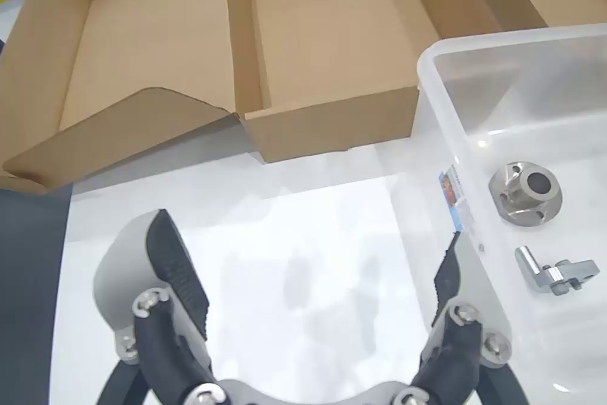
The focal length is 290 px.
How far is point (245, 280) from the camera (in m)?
0.237
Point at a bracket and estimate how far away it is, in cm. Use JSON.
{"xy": [556, 275], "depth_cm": 19.5}
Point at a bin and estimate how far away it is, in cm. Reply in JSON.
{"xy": [438, 82], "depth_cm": 16.8}
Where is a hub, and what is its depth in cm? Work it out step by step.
Pixel: (526, 194)
Endpoints: (514, 162), (539, 225)
Apparent size = √((539 - 514)² + (225 - 162)²) = 68 px
Physical size ≈ 5.5 cm
Depth = focal length × physical size / apparent size = 290 × 5.5 / 68 = 23.5 cm
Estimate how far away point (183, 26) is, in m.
0.259
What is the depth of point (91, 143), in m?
0.216
